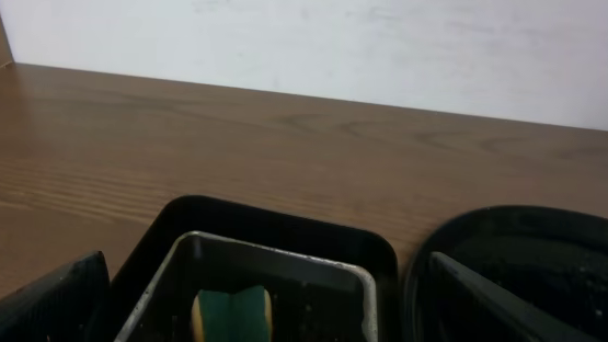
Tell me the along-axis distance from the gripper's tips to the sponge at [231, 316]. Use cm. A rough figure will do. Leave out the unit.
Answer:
9
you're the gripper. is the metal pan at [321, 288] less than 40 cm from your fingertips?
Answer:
Yes.
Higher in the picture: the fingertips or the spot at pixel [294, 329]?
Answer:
The fingertips.
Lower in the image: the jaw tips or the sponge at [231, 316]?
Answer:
The sponge at [231, 316].
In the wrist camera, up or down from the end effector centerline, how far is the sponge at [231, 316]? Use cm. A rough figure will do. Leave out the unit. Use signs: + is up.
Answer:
-13
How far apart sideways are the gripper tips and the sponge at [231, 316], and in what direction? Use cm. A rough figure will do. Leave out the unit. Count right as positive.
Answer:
-2
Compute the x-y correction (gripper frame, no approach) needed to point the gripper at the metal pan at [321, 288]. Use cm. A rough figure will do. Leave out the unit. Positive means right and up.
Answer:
5, -16
